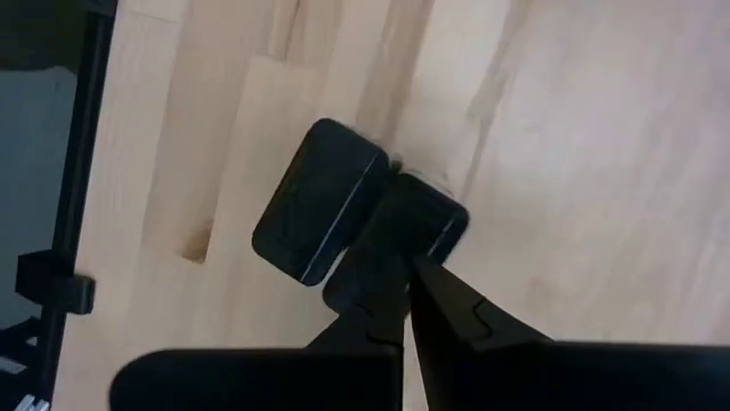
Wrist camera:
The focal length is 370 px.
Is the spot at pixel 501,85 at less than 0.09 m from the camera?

No.

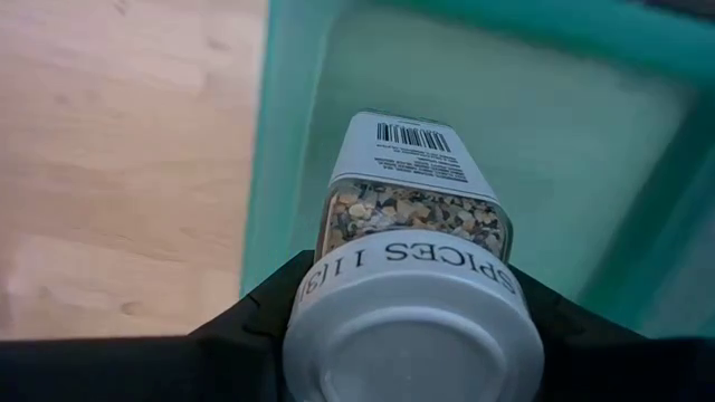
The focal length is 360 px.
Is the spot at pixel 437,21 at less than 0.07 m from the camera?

No.

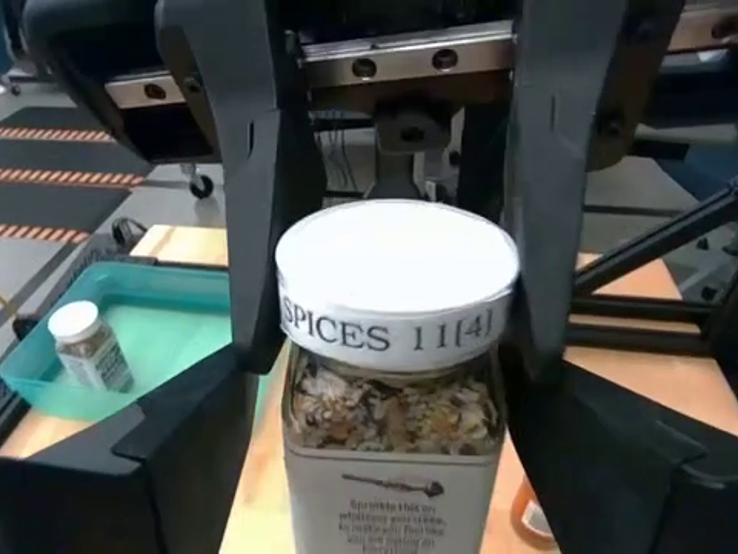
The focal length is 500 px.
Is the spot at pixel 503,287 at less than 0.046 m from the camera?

No.

